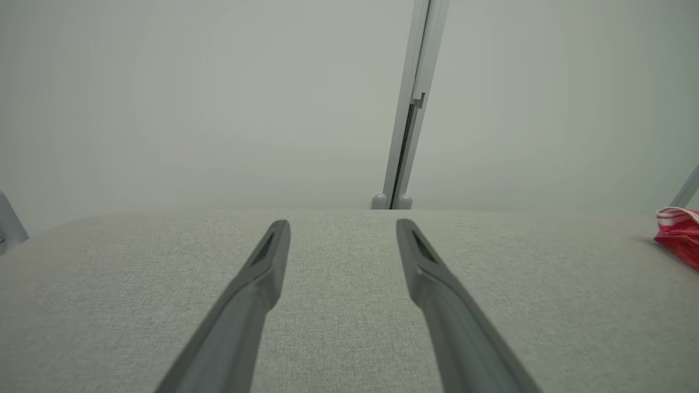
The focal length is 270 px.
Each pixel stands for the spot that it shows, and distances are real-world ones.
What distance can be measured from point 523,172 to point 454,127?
27.1 centimetres

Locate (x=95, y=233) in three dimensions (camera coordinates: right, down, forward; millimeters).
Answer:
(-304, 31, 303)

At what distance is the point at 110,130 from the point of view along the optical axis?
573 millimetres

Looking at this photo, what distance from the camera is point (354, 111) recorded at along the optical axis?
0.627 metres

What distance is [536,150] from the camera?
2.385 ft

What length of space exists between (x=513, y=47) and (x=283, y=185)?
63.6 centimetres

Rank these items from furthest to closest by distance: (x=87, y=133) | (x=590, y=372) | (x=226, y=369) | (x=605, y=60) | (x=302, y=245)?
(x=605, y=60) → (x=87, y=133) → (x=302, y=245) → (x=590, y=372) → (x=226, y=369)

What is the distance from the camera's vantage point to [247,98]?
0.583m

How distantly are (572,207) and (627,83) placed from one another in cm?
37.4

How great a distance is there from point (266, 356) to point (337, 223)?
199 mm

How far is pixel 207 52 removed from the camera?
0.531 metres

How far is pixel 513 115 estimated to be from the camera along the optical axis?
2.207 ft

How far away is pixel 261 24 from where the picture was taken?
52.3 centimetres

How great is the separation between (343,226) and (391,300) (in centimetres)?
13.6

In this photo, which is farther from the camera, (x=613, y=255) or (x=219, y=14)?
(x=219, y=14)

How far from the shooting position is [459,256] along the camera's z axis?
1.004ft

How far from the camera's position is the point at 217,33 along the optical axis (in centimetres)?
51.9

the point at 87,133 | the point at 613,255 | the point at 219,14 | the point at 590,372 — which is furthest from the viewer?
the point at 87,133

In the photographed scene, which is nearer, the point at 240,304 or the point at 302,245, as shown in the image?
the point at 240,304

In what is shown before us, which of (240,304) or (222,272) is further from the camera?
(222,272)

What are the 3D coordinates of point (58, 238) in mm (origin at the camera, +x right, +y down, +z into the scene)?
(-346, 36, 295)

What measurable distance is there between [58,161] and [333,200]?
0.661 metres

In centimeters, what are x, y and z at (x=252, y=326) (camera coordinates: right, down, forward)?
(-2.5, 3.0, 6.7)
